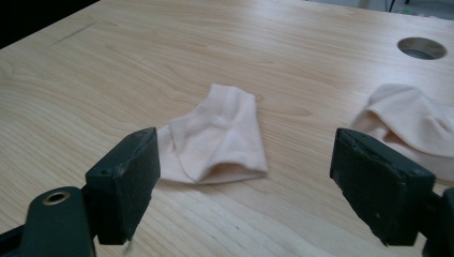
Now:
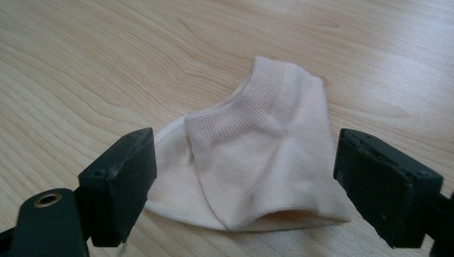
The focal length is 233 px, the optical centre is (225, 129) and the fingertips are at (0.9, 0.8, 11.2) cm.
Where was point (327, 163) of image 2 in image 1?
[254, 141]
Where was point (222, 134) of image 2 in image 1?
[191, 129]
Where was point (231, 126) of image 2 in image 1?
[197, 125]
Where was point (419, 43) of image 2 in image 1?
[323, 70]
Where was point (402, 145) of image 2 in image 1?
[305, 131]
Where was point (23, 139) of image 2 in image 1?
[62, 147]
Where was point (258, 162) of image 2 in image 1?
[213, 145]
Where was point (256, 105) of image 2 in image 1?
[211, 111]
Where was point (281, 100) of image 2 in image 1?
[226, 108]
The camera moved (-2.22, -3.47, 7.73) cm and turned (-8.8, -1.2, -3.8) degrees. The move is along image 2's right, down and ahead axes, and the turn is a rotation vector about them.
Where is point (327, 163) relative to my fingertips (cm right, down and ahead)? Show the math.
In image 1: (254, 141)
Lens distortion: small
Corrected for the turn = (254, 141) rotated by (8.8, 1.2, 3.8) degrees = (259, 107)
Parallax in x = 259 - 327 = -68 px
Pixels from centre = 259 - 225 = 34 px
Depth = (focal length · move right - pixels from centre · move ahead) / parallax = (233 · (-2.22) - 34 · 7.73) / (-68) = (-517.26 - 262.82) / (-68) = -780.08 / (-68) = 11.5 cm
Right of the camera = (x - centre x) · depth / focal length = (327 - 225) · 11.5 / 233 = 5.0 cm
Down from the camera = (y - centre y) · depth / focal length = (163 - 129) · 11.5 / 233 = 1.7 cm
From the fingertips = (right, down, depth) - fingertips = (5.0, 1.7, 11.5) - (0.9, 0.8, 11.2) = (4.1, 0.9, 0.3) cm
Between the fingers? maybe
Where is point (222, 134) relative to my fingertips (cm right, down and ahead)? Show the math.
In image 1: (191, 129)
Lens distortion: small
Corrected for the turn = (191, 129) rotated by (8.8, 1.2, 3.8) degrees = (197, 91)
Parallax in y = 91 - 134 = -43 px
Pixels from centre = 91 - 129 = -38 px
Depth = (focal length · move down - pixels from centre · move ahead) / parallax = (233 · (-3.47) - (-38) · 7.73) / (-43) = (-808.51 - (-293.74)) / (-43) = -514.77 / (-43) = 12.0 cm
Right of the camera = (x - centre x) · depth / focal length = (222 - 225) · 12.0 / 233 = -0.2 cm
Down from the camera = (y - centre y) · depth / focal length = (134 - 129) · 12.0 / 233 = 0.3 cm
From the fingertips = (right, down, depth) - fingertips = (-0.2, 0.3, 12.0) - (0.9, 0.8, 11.2) = (-1.1, -0.5, 0.8) cm
Between the fingers? maybe
